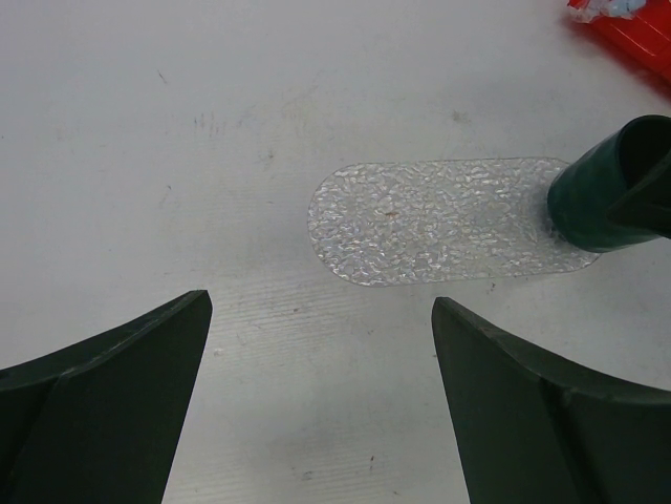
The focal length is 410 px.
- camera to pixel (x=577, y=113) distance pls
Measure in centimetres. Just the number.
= 42.8
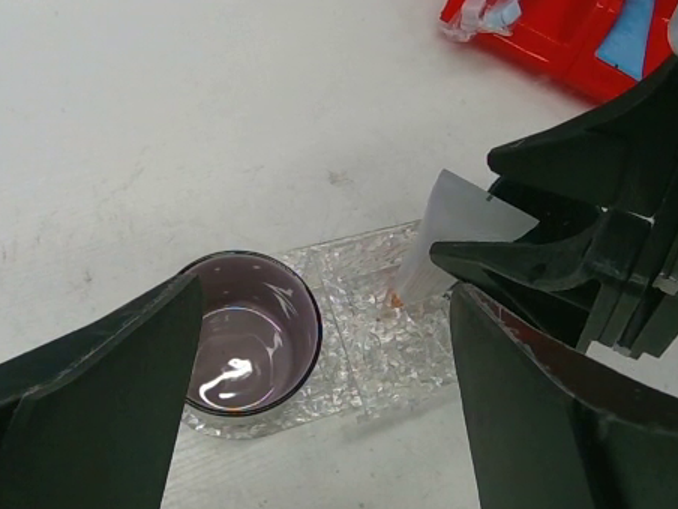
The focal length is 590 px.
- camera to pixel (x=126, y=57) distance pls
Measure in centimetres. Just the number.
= 46.1
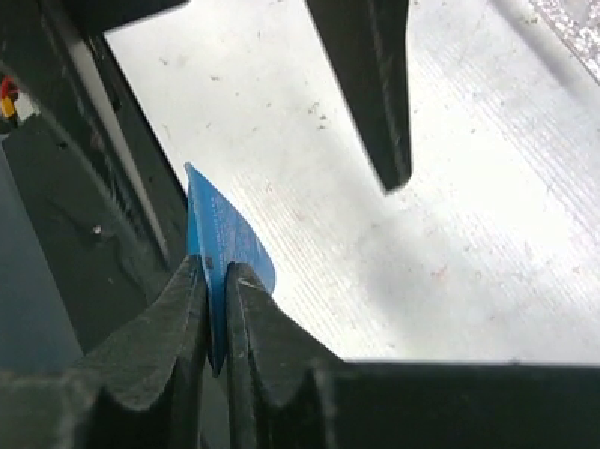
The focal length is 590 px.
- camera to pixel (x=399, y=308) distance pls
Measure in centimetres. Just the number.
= 39.5
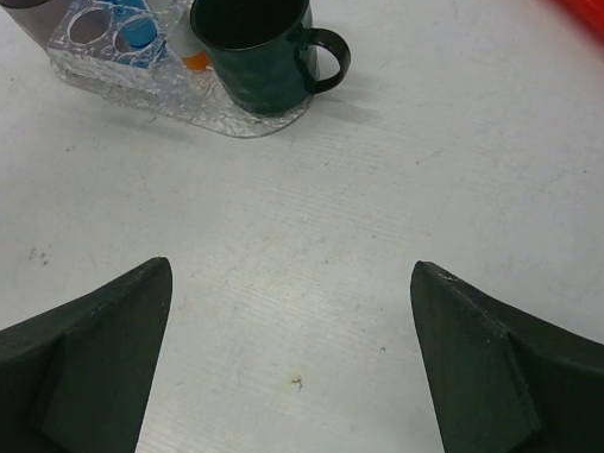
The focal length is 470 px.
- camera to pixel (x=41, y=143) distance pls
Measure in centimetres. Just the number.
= 43.1
